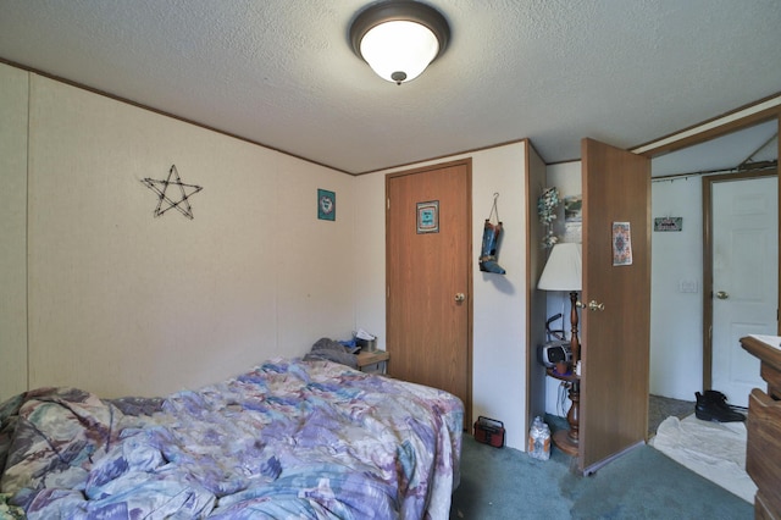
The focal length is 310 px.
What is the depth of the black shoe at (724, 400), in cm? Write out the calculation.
Edge pixels: (703, 392), (747, 407)
True size parallel to the image plane ≈ 40.4 cm
Size in pixels = √((747 - 703)² + (407 - 392)²) = 46 px
Depth = focal length × true size / size in pixels = 310 × 40.4 / 46 = 272.3 cm
